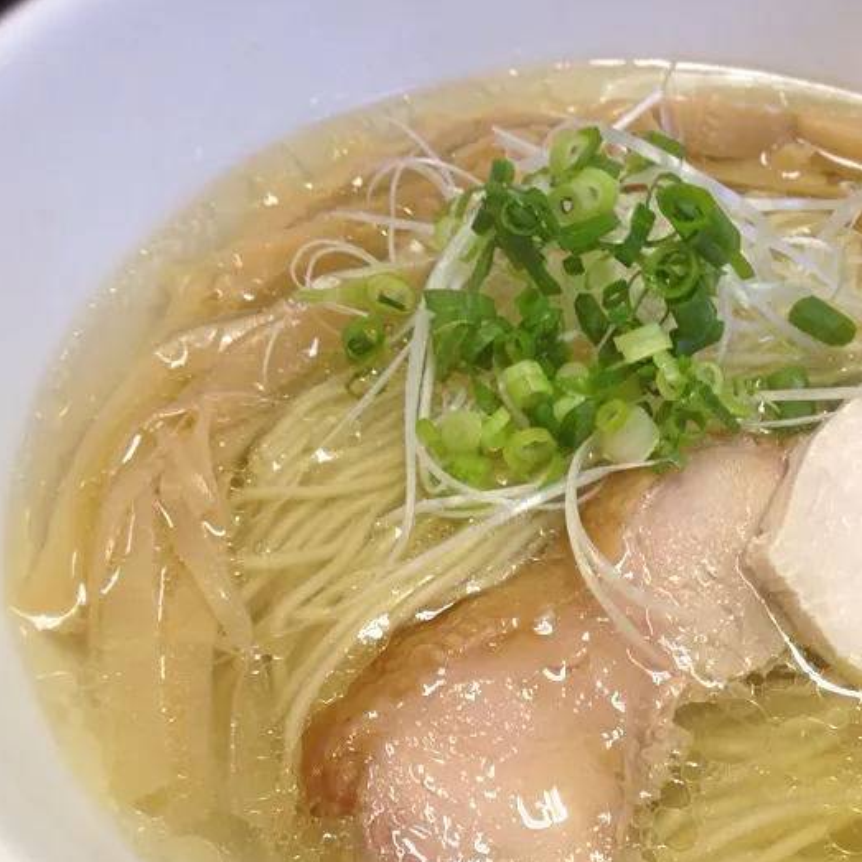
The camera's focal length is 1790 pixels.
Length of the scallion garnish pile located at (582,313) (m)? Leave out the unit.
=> 0.063
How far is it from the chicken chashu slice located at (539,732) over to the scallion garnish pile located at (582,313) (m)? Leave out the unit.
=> 0.052
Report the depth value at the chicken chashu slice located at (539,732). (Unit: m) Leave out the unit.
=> 0.208
